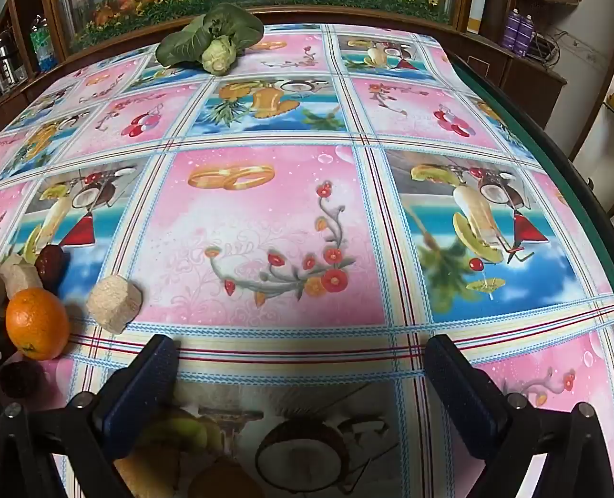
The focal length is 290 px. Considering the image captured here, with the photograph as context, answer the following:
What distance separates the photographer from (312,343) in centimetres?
11.4

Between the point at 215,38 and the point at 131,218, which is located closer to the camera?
the point at 131,218

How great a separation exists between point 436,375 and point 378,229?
81 millimetres

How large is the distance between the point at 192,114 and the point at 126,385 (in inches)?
9.03

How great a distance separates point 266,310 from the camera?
0.122 meters

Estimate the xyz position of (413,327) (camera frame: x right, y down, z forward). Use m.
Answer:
(0.046, 0.034, 0.118)

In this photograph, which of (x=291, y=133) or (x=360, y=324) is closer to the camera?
(x=360, y=324)

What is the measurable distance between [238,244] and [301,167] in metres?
0.068

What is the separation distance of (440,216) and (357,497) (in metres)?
0.148

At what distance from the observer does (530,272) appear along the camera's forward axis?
0.136 metres

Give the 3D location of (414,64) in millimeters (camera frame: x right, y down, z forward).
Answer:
(154, -262, 336)

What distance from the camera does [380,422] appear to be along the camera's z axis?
0.094 metres

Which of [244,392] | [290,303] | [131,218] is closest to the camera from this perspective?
[244,392]

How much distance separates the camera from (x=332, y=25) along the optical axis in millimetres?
370

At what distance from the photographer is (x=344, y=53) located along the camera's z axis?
1.097ft

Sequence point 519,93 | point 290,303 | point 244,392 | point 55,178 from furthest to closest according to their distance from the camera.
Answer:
point 519,93, point 55,178, point 290,303, point 244,392

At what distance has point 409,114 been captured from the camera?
0.768 ft

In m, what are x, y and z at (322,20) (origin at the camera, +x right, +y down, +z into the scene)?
(0.066, -0.885, 0.882)

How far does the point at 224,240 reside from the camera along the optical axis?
0.143 meters

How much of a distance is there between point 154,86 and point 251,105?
164 mm

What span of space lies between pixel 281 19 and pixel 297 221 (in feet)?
3.703

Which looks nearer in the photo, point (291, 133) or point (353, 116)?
point (291, 133)

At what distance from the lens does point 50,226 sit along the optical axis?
14.8cm
